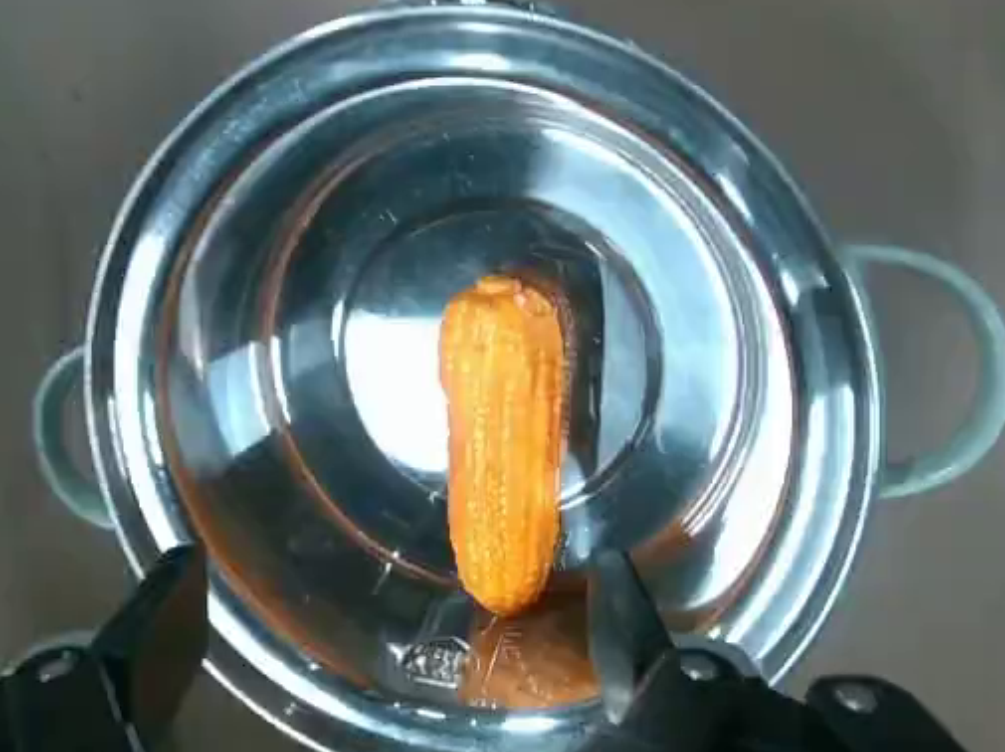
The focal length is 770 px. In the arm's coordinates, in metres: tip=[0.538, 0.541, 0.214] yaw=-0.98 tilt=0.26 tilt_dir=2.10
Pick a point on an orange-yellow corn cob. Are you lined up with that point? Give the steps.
Orange-yellow corn cob: at (506, 442)
Going straight down, the gripper lands at: (509, 416)
Gap right in the image ≈ -0.002 m
Gap up in the image ≈ -0.010 m
Image right, in the arm's axes = (cos(yaw), sin(yaw)) = (cos(-0.98), sin(-0.98)) = (0.557, -0.830)
Image up, in the arm's axes = (-sin(yaw), cos(yaw)) = (0.830, 0.557)
Move = gap right × image right + gap up × image up = -0.002 × (0.557, -0.830) + (-0.010) × (0.830, 0.557) = (-0.009, -0.004) m
New position = tip + move = (0.538, 0.541) + (-0.009, -0.004) = (0.529, 0.537) m
Distance to move = √((-0.009)² + (-0.004)²) = 0.010 m
Lined up (within 0.02 m)? 0.010 < 0.02, so yes
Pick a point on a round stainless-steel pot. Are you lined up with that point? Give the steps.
Round stainless-steel pot: at (124, 337)
Going straight down, the gripper lands at: (509, 416)
Gap right in the image ≈ -0.120 m
Gap up in the image ≈ 0.033 m
Image right, in the arm's axes = (cos(yaw), sin(yaw)) = (cos(-0.98), sin(-0.98)) = (0.557, -0.830)
Image up, in the arm's axes = (-sin(yaw), cos(yaw)) = (0.830, 0.557)
Move = gap right × image right + gap up × image up = -0.120 × (0.557, -0.830) + 0.033 × (0.830, 0.557) = (-0.039, 0.118) m
New position = tip + move = (0.538, 0.541) + (-0.039, 0.118) = (0.499, 0.659) m
Distance to move = √((-0.039)² + 0.118²) = 0.124 m
Lined up (within 0.02 m)? 0.124 ≥ 0.02, so no
